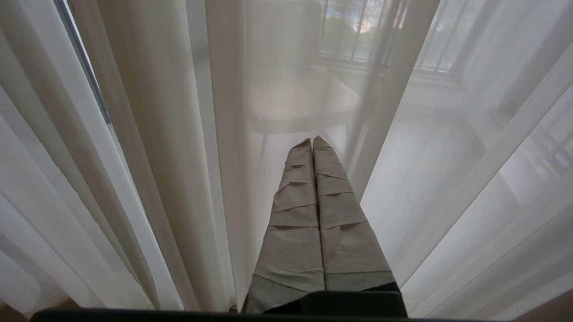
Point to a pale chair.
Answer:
[296,98]

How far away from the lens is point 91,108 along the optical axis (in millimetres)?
392

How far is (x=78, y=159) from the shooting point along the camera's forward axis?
1.452ft

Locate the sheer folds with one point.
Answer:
(151, 156)
